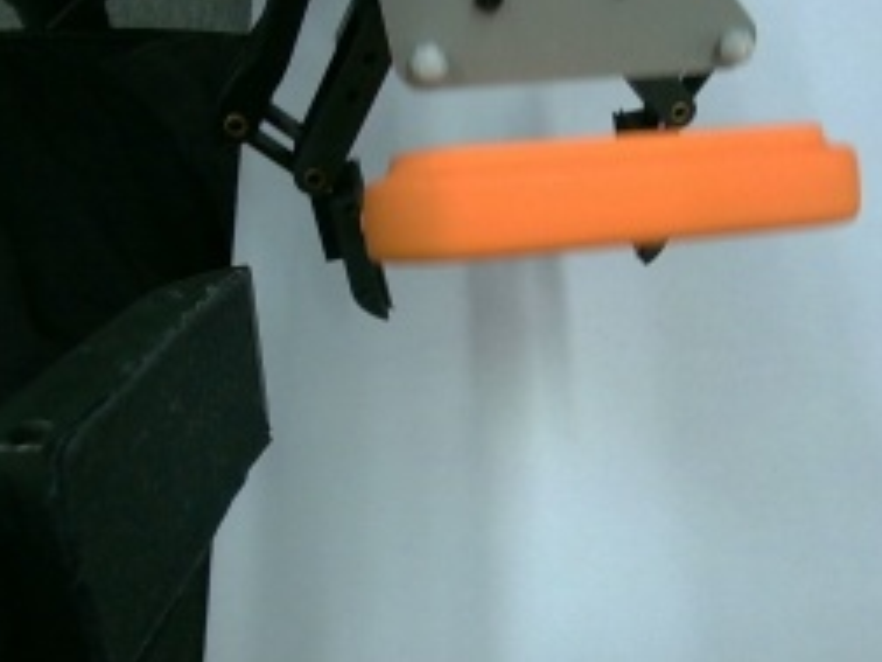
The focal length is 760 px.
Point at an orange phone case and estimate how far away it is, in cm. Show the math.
Position in the image: (491, 201)
Edge pixels: (606, 138), (614, 242)
Apparent span = √((614 − 606)² + (242 − 138)²) = 104 px
True span ≈ 1.5 cm
Distance from the camera = focal length × true span / apparent span = 760 × 1.5 / 104 = 11.0 cm
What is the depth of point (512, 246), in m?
0.101
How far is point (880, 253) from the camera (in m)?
0.317
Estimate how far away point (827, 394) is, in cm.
29.3
